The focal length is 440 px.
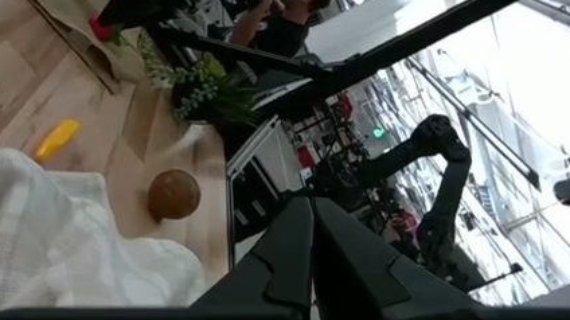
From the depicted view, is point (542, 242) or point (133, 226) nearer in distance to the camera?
point (133, 226)

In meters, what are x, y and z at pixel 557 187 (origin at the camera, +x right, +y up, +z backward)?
(2.207, -0.222, -3.552)

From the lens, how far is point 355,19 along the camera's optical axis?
4054mm

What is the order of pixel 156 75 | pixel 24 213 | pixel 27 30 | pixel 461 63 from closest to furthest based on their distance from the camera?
pixel 24 213 → pixel 27 30 → pixel 156 75 → pixel 461 63

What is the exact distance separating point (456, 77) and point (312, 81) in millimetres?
3908

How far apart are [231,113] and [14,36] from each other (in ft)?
1.098

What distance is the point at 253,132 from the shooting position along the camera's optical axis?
818mm

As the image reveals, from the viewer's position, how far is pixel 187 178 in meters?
0.458

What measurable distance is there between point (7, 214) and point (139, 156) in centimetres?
24.6

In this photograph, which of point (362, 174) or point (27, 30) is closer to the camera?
point (27, 30)

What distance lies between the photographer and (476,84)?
13.939ft

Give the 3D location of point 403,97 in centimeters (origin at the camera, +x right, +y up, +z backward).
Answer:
(118.8, 62.8, -436.3)

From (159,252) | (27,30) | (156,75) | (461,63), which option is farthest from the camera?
(461,63)

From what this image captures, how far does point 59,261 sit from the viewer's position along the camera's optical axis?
0.846 feet

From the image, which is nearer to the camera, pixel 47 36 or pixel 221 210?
pixel 47 36

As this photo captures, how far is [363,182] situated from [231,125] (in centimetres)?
31.5

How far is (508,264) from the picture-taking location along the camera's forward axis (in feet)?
13.805

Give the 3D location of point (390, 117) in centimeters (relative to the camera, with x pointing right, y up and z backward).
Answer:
(104.5, 42.3, -433.5)

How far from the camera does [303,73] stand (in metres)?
0.777

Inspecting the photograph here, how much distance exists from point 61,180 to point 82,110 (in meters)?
0.113

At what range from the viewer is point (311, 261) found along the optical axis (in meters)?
0.073

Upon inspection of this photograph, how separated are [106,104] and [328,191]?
569mm

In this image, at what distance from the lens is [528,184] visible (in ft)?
13.176
